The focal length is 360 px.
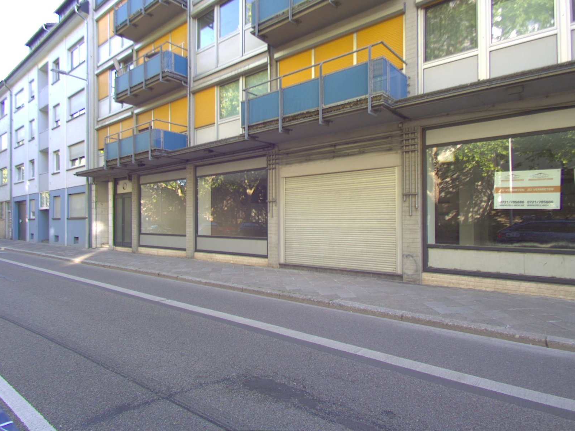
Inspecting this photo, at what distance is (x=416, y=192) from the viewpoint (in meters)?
8.02

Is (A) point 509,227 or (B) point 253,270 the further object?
(A) point 509,227

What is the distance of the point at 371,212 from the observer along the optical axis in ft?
28.9

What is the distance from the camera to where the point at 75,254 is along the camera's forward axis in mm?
16029

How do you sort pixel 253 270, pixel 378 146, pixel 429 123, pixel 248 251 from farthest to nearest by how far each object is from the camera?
pixel 248 251 > pixel 253 270 > pixel 378 146 > pixel 429 123

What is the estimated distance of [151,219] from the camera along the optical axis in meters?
15.9

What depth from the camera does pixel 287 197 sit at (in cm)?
1037

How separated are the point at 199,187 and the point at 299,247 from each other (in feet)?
16.6

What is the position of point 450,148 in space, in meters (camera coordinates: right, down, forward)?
(3.52, -1.41, 8.06)

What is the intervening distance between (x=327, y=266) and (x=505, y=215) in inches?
525

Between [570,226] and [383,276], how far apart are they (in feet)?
47.0

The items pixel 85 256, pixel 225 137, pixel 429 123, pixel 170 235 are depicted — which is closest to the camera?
pixel 429 123

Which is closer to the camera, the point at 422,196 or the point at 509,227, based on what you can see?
the point at 422,196

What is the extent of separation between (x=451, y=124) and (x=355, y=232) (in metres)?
3.15

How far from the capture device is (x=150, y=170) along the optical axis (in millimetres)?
14455

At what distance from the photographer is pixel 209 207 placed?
44.0 ft

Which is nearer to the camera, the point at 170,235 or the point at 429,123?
the point at 429,123

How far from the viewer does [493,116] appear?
7326mm

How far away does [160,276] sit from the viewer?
10030 mm

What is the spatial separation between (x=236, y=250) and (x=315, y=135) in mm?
4541

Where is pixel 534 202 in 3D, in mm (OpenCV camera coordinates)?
(4516, -227, 6953)

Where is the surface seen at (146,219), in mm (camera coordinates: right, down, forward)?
(-6331, 159, 15691)

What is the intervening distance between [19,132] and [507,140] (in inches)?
1265
